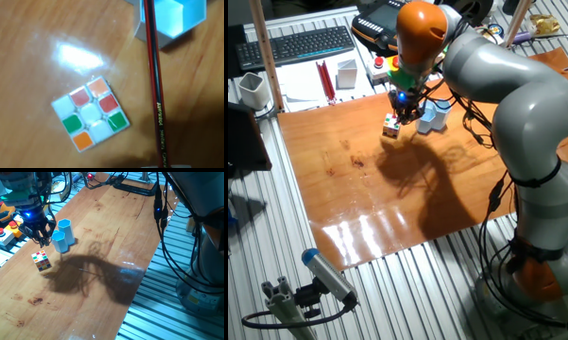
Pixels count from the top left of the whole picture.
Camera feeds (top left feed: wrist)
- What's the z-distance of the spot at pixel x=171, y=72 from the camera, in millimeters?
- Roughly 369 mm.
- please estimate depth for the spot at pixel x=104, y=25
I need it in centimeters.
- Roughly 37.0 cm.
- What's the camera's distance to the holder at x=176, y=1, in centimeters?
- Roughly 36.9 cm.
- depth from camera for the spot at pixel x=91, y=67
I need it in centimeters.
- Roughly 36.8 cm.
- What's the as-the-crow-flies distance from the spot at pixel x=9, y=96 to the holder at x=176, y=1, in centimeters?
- Roughly 20.7 cm.
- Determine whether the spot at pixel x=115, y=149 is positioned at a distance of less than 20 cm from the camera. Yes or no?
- No.
